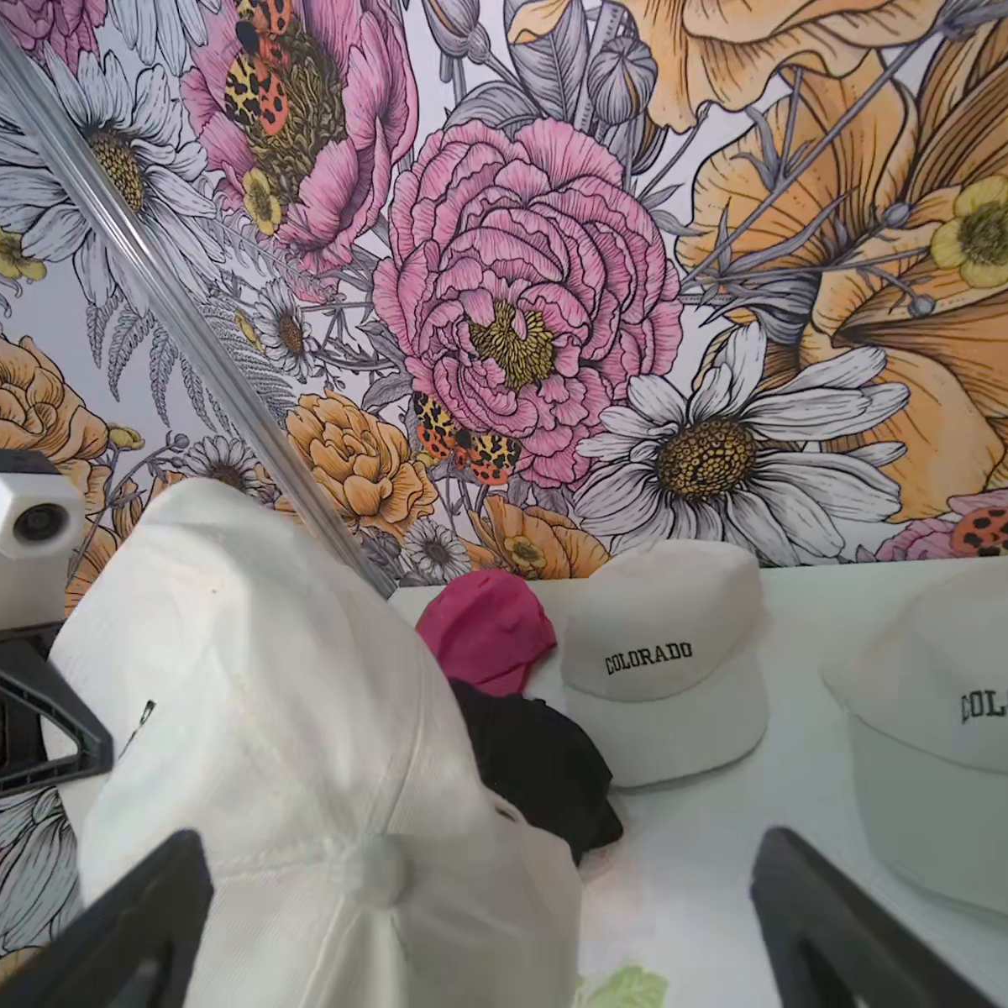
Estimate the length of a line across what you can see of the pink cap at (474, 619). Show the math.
Real size ≈ 13.6 cm
Opposite edges: (439, 594), (534, 664)
Size in the image = sqrt((534 - 439)^2 + (664 - 594)^2) = 118 px
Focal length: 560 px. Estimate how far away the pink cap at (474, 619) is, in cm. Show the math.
Distance = focal length * real size / size in the image = 560 * 13.6 / 118 = 64.5 cm
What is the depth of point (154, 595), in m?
0.208
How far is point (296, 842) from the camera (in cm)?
14.5
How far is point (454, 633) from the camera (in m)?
0.653
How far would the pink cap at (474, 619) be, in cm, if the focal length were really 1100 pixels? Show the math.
Distance = focal length * real size / size in the image = 1100 * 13.6 / 118 = 126.8 cm
